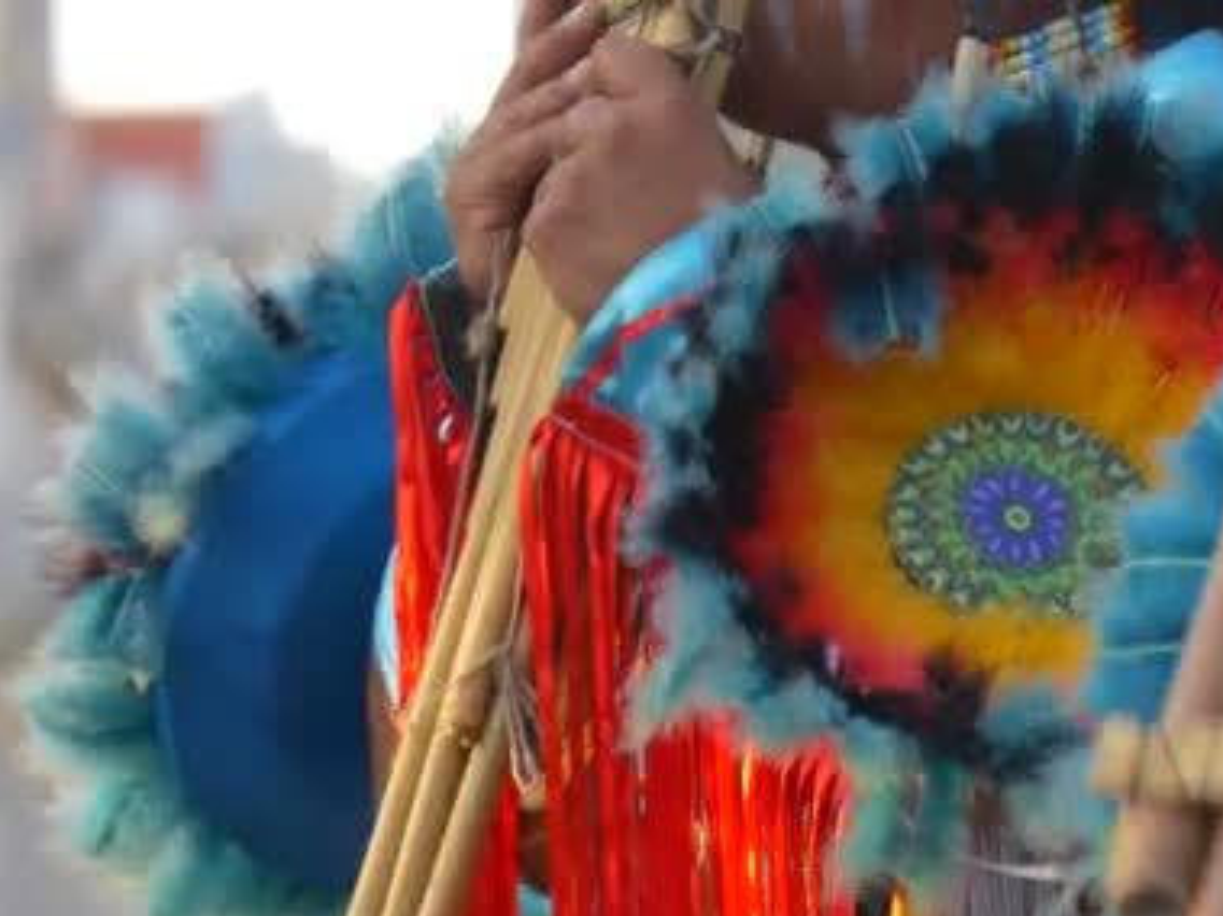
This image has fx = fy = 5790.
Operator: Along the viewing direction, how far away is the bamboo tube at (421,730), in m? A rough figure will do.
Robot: Roughly 2.4 metres.
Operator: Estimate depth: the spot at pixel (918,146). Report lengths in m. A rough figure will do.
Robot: Roughly 2.2 metres.
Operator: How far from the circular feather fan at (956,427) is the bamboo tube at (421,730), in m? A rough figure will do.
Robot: Roughly 0.3 metres.
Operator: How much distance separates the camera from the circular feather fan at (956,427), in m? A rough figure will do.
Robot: Roughly 2.2 metres.
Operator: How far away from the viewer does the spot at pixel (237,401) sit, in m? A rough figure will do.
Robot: Roughly 2.6 metres.
